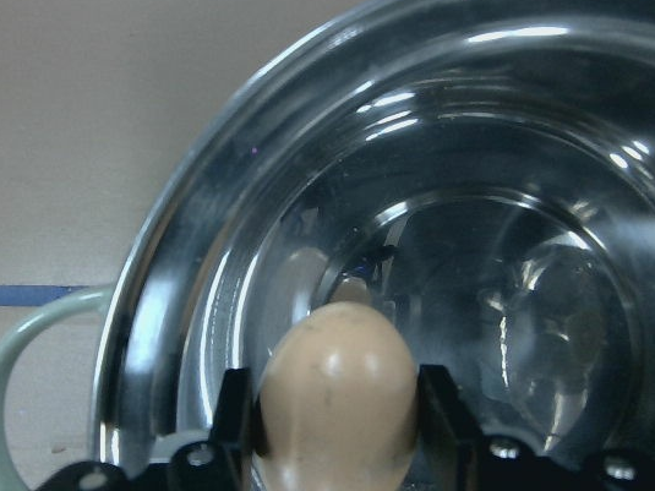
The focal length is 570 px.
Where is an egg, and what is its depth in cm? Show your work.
Pixel: (339, 380)
Endpoints: (258, 396), (416, 396)
Span in the image = 416 - 258 = 158 px
Actual span ≈ 4.1 cm
Distance from the camera = focal length × actual span / span in the image = 570 × 4.1 / 158 = 14.8 cm
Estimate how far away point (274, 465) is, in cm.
14.4
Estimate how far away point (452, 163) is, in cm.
21.2
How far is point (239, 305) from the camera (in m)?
0.194
